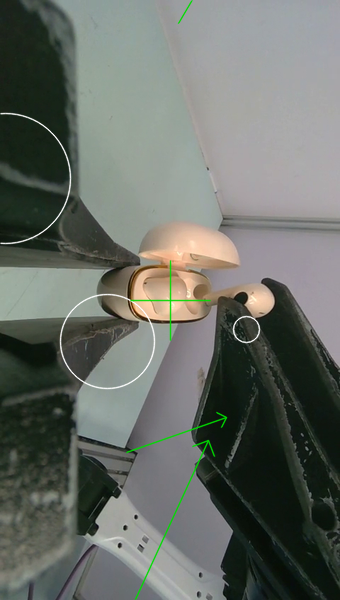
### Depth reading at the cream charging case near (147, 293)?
113 mm

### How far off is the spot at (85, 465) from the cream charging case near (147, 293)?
385 mm

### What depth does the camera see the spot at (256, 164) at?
764 mm

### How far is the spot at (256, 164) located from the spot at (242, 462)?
783 mm

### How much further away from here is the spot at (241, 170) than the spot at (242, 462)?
670 mm

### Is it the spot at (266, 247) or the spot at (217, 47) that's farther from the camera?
the spot at (266, 247)

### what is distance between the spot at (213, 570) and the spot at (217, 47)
990 mm

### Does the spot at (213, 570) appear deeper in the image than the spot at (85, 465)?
yes

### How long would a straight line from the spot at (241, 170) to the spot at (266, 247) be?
230 mm

